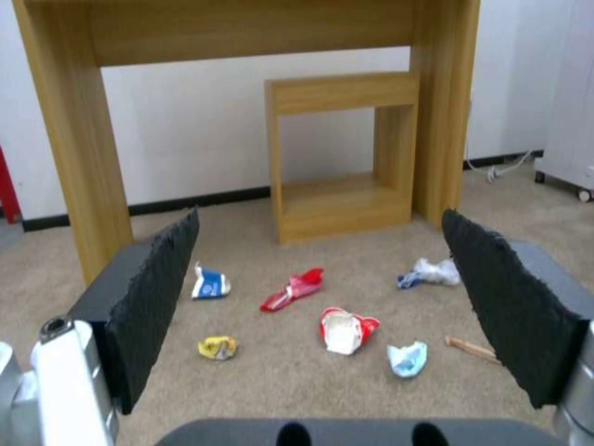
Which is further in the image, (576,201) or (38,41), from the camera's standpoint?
(576,201)

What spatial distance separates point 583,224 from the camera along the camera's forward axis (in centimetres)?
120.6

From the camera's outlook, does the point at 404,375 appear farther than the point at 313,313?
No

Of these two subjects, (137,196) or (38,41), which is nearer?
(38,41)

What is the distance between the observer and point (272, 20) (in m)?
1.184

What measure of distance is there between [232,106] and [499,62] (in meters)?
1.545

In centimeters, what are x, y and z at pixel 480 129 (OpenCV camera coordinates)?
(111.9, -43.1, 179.8)

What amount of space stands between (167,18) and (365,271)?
3.356 feet

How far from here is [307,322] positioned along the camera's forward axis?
0.850 metres

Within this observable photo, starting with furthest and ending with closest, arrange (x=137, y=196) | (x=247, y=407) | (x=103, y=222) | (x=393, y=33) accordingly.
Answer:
(x=137, y=196)
(x=393, y=33)
(x=103, y=222)
(x=247, y=407)

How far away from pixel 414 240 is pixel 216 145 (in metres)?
1.035

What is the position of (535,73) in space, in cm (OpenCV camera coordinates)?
(143.2, -67.5, 176.2)

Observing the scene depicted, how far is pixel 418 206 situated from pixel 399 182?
134 millimetres

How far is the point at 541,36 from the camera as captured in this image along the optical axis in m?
1.709

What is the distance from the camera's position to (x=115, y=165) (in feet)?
3.989

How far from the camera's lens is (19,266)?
1207mm

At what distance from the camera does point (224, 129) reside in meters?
1.548

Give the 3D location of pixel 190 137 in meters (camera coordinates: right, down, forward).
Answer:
(-0.556, -0.333, 1.528)

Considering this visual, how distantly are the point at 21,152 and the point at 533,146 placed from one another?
2.886 m

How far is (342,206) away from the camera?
1.290 metres

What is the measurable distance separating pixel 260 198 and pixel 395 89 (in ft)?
2.703

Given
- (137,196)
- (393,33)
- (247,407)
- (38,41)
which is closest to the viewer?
(247,407)

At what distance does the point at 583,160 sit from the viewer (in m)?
1.369
